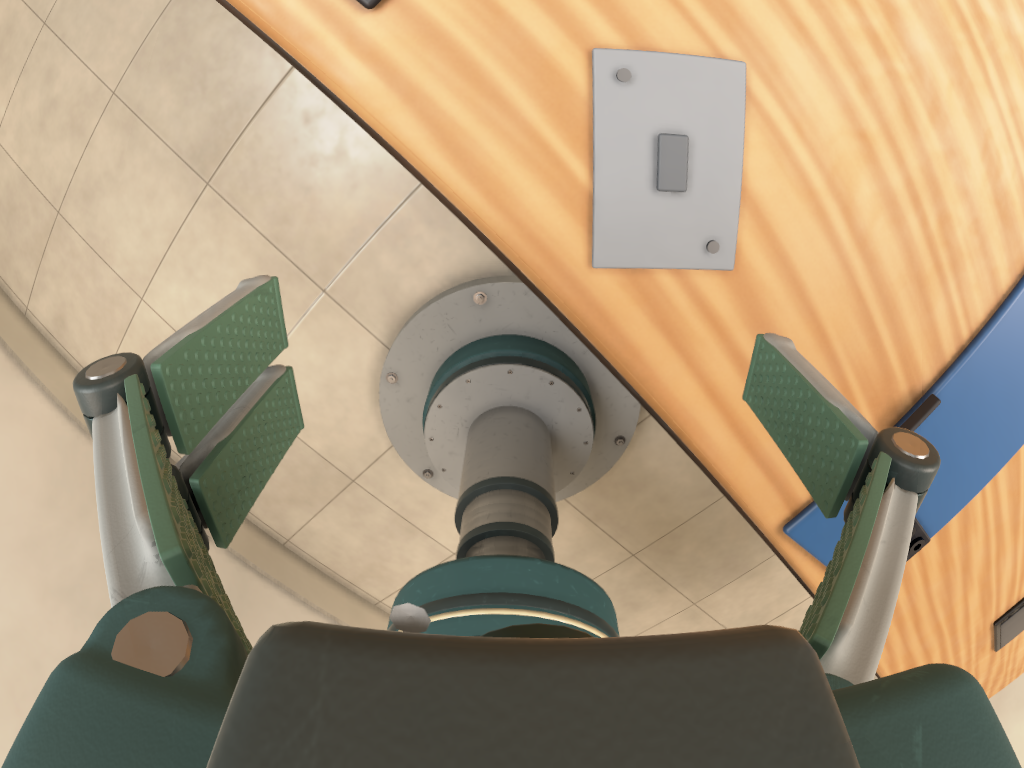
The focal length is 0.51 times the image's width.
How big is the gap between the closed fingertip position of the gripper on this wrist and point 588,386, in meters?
0.888

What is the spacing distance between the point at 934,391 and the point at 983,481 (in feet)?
0.451

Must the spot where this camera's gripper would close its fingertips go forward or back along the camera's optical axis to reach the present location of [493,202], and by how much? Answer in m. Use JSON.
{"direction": "forward", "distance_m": 0.045}

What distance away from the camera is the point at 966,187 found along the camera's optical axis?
20.1 cm

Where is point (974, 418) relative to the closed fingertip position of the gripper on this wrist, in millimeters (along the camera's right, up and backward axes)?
(322, -33, -89)

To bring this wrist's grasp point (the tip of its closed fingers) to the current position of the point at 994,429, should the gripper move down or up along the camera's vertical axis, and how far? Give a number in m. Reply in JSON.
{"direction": "down", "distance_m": 0.042}

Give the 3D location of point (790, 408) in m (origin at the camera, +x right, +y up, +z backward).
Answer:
(0.086, -0.008, -0.145)

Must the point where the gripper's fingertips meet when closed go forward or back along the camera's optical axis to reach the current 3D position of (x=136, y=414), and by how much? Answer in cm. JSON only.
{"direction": "back", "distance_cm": 9.2}

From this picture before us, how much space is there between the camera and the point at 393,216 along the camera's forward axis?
94.7 centimetres

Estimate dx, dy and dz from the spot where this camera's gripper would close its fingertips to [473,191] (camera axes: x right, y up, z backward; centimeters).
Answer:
(-2.0, 7.6, -4.3)

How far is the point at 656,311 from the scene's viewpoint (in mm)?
245

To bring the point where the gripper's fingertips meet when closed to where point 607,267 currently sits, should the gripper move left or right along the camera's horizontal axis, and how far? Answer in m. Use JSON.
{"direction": "right", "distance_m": 0.041}

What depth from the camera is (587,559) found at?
138.0 cm

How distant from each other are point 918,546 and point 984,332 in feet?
0.599

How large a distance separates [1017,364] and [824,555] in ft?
0.665

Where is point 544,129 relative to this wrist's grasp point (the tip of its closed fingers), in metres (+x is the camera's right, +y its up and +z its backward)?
(0.011, 0.101, -0.030)

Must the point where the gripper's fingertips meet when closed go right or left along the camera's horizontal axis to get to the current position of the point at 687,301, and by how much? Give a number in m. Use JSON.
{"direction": "right", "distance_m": 0.082}

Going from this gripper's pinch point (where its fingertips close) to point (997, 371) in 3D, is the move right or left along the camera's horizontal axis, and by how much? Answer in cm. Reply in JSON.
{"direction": "right", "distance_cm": 32.8}

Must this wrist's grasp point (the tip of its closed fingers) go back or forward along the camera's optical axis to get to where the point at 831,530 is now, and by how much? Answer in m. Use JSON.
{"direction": "forward", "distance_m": 0.133}

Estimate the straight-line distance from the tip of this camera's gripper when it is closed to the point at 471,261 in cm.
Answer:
85.0
